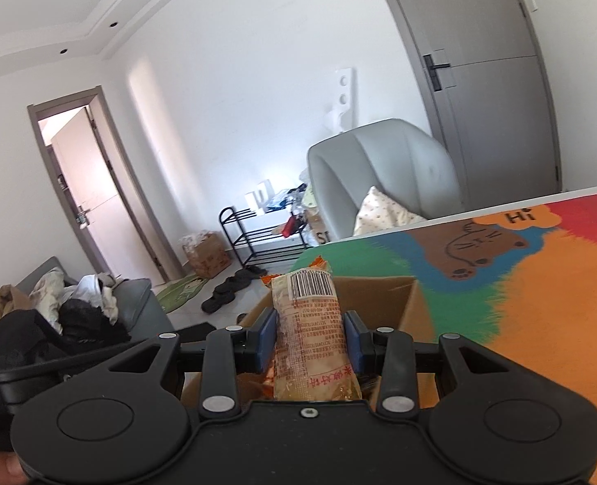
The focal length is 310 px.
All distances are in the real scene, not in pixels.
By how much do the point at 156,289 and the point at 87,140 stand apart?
1.620 meters

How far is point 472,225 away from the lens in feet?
1.548

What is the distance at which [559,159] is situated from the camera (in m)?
1.386

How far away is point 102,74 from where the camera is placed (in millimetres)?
2124

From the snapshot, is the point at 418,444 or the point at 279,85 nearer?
the point at 418,444

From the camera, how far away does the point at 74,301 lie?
1.177 meters

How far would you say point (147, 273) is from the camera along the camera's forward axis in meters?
2.812

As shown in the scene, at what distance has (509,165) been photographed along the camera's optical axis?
158.2 centimetres

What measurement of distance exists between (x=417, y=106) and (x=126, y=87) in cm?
244.7

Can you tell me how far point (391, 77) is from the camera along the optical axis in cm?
159.6

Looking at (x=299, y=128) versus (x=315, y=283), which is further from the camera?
(x=299, y=128)

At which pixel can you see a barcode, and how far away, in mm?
(311, 284), 142 mm

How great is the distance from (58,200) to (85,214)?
3.251 ft

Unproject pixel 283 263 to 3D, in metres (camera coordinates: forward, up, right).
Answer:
(2.287, -0.159, -0.109)

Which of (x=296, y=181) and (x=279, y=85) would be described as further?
(x=296, y=181)

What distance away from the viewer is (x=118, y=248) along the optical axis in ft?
9.052

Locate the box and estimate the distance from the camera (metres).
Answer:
(383,296), 0.275 metres

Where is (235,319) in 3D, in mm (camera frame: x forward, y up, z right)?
(1862, -484, -395)

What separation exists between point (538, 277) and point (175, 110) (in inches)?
100.90
